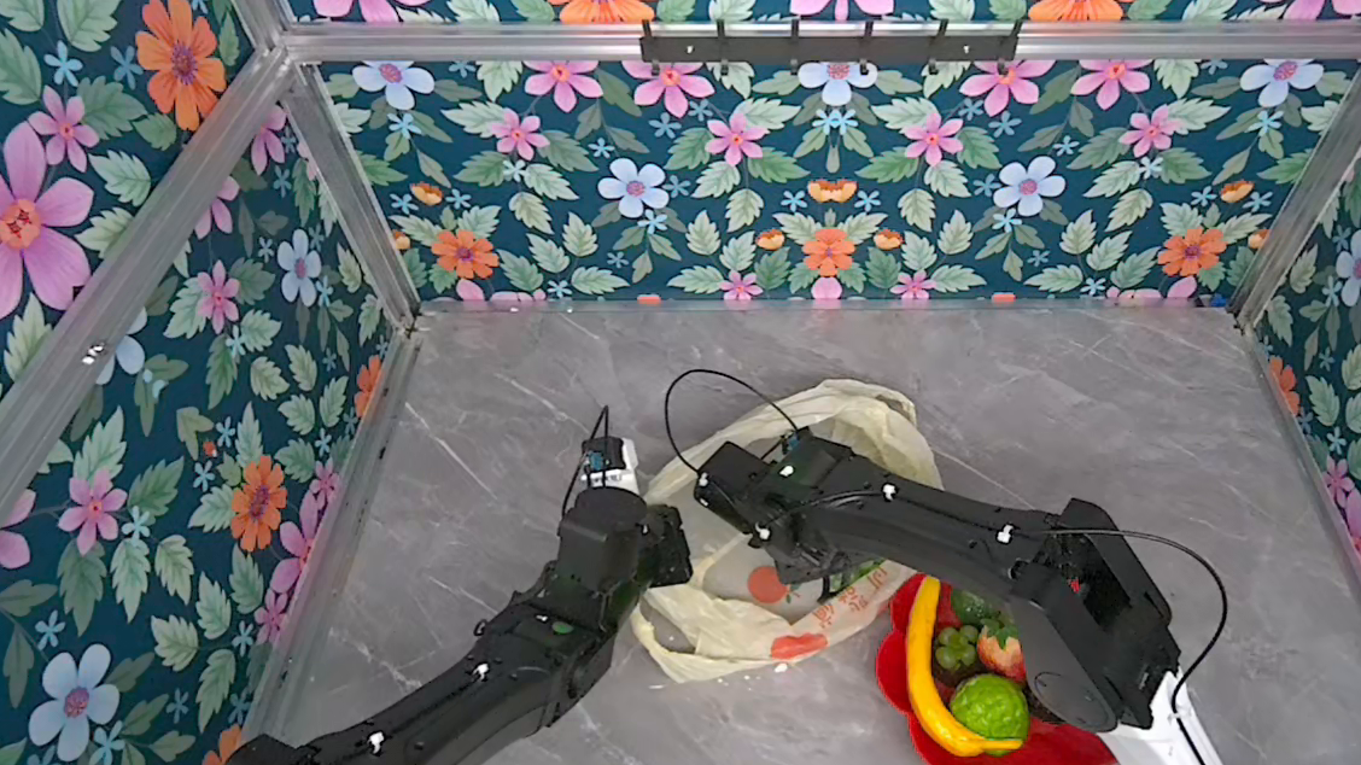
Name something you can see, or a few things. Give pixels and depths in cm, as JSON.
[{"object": "red flower-shaped plastic bowl", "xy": [1053, 757], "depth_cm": 82.7}, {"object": "cream plastic fruit-print bag", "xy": [734, 617], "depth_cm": 88.0}, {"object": "yellow fake banana", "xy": [941, 718], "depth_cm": 81.9}, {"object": "black hook rail", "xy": [794, 50], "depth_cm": 93.9}]
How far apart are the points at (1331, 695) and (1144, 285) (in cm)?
57.7
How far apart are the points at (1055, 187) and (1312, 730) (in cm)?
66.7
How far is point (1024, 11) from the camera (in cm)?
94.5
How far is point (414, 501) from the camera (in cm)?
103.8
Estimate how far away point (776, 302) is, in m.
1.261
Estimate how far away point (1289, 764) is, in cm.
85.4
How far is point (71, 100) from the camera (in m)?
0.704
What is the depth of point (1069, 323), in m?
1.235
